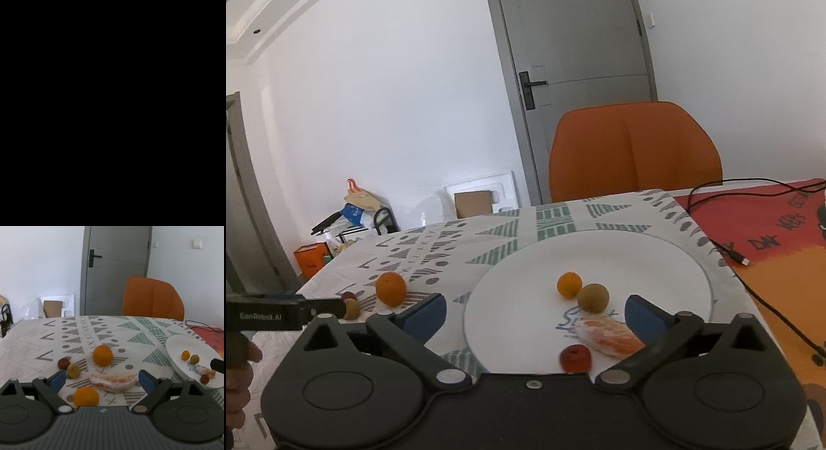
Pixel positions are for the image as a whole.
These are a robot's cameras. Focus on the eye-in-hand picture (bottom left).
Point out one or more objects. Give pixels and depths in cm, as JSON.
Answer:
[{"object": "dark red fruit", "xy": [63, 363], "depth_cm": 22.9}, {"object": "yellow-green fruit", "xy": [73, 370], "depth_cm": 21.8}, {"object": "orange chair", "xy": [152, 298], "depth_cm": 79.6}, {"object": "peeled citrus segment", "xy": [114, 382], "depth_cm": 20.9}]

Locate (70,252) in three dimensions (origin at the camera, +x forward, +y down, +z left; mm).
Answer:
(1224, -1035, 474)

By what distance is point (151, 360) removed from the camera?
29.3 centimetres

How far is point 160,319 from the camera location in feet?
1.778

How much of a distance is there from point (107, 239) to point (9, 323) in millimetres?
1683

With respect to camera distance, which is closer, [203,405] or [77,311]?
[203,405]

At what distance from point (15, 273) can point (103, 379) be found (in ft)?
5.732

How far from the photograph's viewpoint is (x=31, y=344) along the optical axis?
28.7cm

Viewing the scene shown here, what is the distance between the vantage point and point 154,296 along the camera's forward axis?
0.793m

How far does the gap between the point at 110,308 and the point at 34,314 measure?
1.001 m

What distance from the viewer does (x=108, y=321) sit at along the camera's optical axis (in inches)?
17.47

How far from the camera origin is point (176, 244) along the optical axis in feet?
3.171

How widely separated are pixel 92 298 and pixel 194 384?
5.435 ft

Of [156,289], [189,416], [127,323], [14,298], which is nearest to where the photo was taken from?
[189,416]

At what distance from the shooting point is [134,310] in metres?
0.706

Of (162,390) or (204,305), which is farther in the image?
(204,305)

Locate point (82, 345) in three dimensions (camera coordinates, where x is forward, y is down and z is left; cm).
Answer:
(30.6, 1.9, 7.3)

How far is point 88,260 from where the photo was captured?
1.332m
